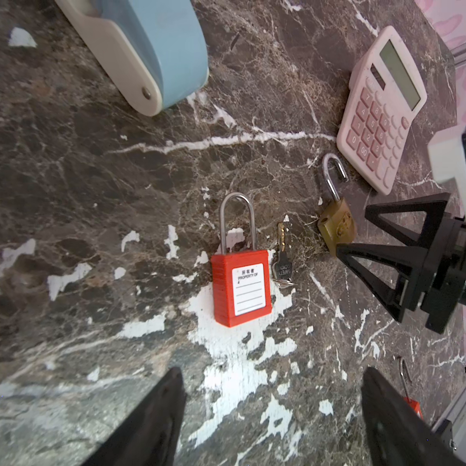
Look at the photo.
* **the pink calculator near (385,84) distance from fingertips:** 0.34 m
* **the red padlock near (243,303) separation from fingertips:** 0.09 m
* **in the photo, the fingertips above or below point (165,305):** Below
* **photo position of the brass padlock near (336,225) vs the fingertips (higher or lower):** Higher
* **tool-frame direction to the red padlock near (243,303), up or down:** Down
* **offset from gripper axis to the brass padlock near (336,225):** Right 0.07 m, down 0.02 m
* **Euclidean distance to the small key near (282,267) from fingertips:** 0.14 m
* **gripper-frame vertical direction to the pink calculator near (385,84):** Up
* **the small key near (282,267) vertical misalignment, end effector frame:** Down 0.04 m
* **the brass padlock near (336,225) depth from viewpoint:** 0.26 m
